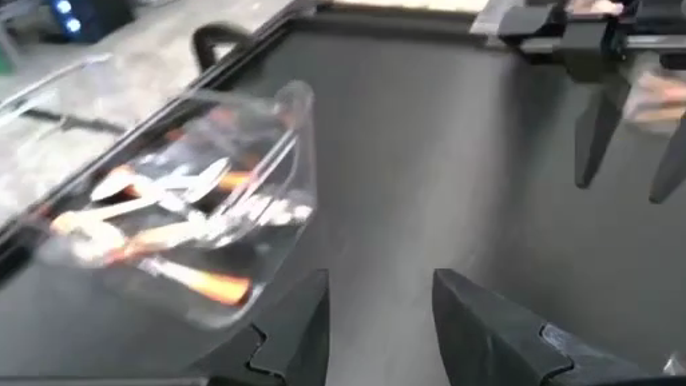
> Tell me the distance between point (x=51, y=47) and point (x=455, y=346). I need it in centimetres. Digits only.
359.6
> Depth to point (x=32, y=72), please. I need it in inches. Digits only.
104.1
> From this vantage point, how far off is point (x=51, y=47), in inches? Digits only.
114.9
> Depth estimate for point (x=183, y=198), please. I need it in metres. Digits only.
0.393
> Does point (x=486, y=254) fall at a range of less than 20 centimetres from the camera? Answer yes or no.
No
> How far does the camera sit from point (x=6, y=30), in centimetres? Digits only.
290.2
